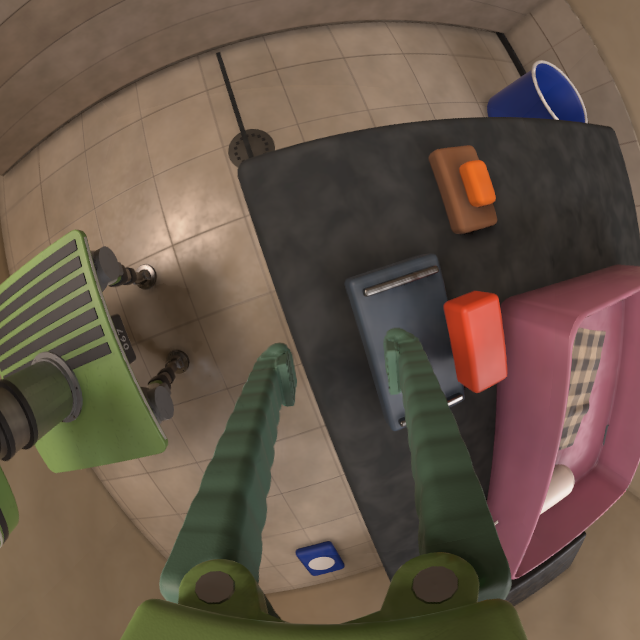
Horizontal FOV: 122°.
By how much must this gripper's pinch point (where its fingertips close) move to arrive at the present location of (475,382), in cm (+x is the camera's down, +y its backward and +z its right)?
(2.6, -2.1, 13.1)

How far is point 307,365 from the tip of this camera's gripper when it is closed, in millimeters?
102

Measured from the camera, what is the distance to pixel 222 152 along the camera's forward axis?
3.200 feet

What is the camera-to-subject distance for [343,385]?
1.090 ft

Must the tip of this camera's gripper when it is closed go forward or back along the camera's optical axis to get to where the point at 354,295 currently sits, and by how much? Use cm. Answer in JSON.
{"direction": "forward", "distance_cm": 5.4}

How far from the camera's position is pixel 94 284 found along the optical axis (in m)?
0.533

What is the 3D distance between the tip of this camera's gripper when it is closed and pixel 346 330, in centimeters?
9.4

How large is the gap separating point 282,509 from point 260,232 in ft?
4.705

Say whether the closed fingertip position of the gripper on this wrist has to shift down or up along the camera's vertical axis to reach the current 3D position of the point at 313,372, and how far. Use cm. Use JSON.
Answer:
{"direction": "down", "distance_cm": 2.5}

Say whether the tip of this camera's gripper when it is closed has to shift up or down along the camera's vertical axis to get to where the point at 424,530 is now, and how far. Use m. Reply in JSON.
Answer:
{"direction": "down", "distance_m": 0.022}

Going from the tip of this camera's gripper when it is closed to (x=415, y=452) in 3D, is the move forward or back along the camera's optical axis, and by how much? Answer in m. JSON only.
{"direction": "back", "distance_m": 0.131}

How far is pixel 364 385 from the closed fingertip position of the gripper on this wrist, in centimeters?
11.8

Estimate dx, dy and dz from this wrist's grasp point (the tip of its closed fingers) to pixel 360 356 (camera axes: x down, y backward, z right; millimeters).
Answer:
(7, -98, 30)

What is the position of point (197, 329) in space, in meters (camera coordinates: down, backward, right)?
(0.036, -1.084, -0.470)

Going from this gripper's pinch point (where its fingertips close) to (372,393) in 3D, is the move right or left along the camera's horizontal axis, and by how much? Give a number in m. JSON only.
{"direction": "right", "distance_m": 0.046}

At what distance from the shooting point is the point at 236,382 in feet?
3.734

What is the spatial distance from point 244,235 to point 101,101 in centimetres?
100.7

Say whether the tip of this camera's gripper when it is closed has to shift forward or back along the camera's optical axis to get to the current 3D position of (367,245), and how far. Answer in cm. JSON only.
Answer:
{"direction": "forward", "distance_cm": 7.7}

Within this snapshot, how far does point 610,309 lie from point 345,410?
1.716 ft

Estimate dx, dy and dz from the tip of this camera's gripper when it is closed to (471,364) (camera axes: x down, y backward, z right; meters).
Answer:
(0.008, -0.018, 0.124)
